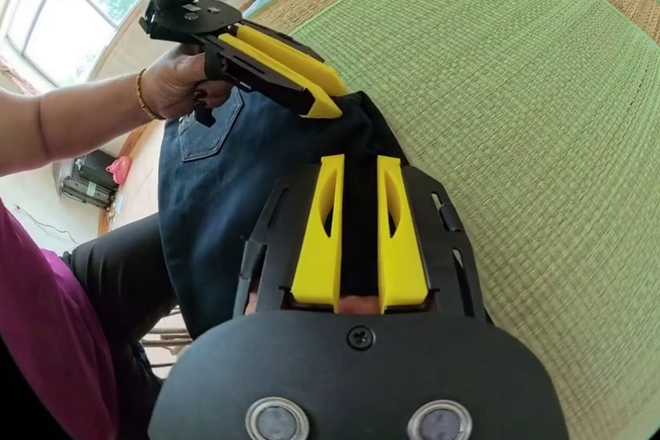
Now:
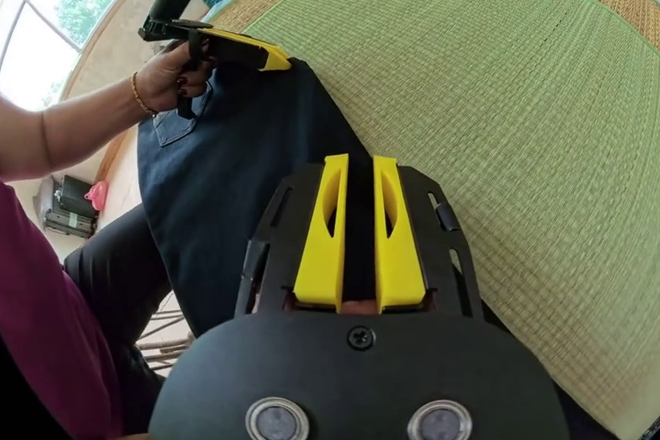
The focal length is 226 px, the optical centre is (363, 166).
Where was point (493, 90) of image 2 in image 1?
[584, 163]
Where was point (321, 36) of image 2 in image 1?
[386, 56]
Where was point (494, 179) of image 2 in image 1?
[571, 273]
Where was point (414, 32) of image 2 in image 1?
[500, 71]
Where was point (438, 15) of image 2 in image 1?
[525, 53]
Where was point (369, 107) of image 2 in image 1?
[447, 164]
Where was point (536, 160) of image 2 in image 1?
[612, 253]
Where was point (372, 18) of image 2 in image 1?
[447, 43]
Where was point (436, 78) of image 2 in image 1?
[526, 138]
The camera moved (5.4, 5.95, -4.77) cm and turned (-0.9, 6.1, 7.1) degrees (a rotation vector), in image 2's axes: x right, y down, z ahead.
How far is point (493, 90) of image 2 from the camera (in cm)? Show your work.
Same point in image 1: (584, 163)
Lens distortion: too large to triangulate
Depth: about 24.2 cm
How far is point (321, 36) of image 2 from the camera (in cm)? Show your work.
Same point in image 1: (386, 56)
Lens distortion: too large to triangulate
Depth: about 36.5 cm
